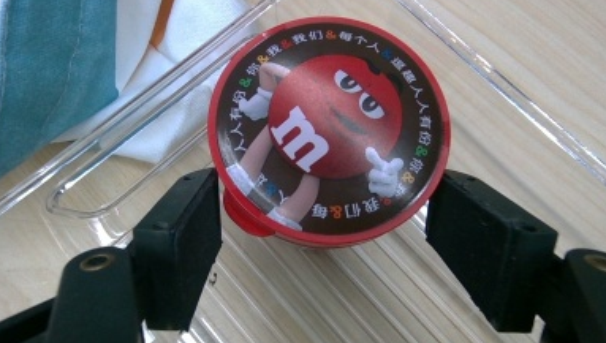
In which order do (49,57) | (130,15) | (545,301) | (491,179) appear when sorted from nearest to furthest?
(545,301) < (49,57) < (130,15) < (491,179)

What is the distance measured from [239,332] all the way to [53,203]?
108mm

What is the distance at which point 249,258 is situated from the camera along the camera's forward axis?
6.12 inches

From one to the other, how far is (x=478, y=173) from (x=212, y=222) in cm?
13.8

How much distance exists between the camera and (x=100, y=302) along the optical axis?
0.05 m

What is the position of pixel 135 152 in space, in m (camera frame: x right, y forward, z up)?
(-0.078, 0.157, 0.009)

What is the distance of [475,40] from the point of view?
7.50 inches

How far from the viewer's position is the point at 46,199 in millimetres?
161

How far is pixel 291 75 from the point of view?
74 mm

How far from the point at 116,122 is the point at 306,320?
12.1 cm

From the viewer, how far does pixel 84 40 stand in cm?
11.8

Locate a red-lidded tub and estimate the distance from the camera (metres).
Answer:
[328,128], 0.071 metres

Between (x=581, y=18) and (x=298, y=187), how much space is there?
22.2 centimetres

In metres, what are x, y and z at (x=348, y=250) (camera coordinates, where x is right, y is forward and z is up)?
(0.021, 0.158, -0.036)

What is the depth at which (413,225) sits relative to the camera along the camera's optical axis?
162 mm

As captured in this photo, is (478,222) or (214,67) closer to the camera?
(478,222)

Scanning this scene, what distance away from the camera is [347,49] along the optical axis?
0.249 feet

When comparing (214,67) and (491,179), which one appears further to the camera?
(491,179)
